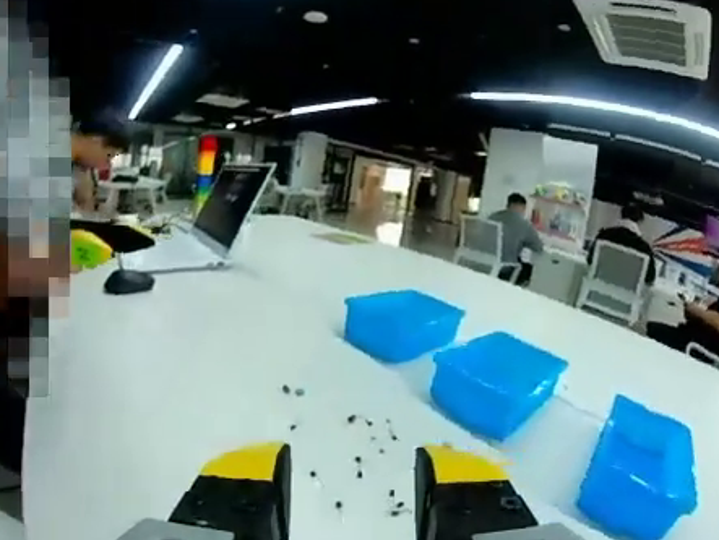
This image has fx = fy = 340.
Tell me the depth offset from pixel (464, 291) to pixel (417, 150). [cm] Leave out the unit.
366

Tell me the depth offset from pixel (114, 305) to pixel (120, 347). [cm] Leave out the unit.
-10

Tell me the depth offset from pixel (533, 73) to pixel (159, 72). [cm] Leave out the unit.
86

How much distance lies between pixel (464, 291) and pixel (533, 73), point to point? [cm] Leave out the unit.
307

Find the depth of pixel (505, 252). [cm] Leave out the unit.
280

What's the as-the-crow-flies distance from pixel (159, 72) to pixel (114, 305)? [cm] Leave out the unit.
478

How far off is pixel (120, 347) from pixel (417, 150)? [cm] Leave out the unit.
469

